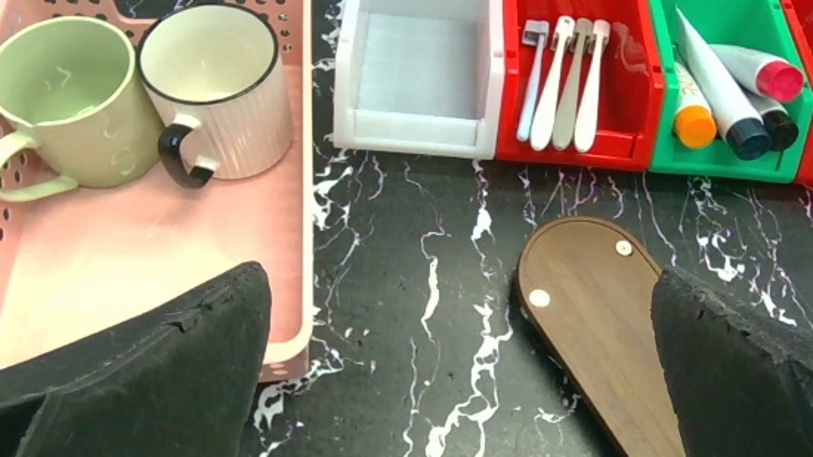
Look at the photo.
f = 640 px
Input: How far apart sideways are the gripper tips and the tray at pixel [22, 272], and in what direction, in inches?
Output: left: 11.4in
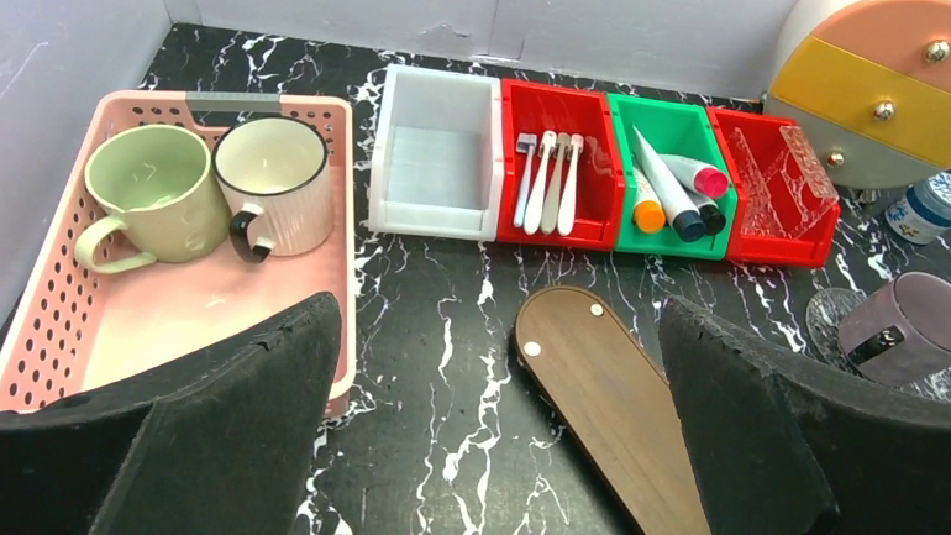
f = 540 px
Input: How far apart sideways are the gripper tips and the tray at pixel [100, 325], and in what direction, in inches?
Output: left: 12.6in
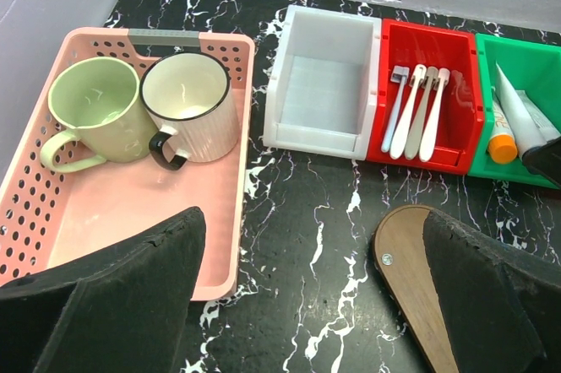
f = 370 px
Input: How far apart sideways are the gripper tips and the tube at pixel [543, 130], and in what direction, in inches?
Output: right: 10.3in
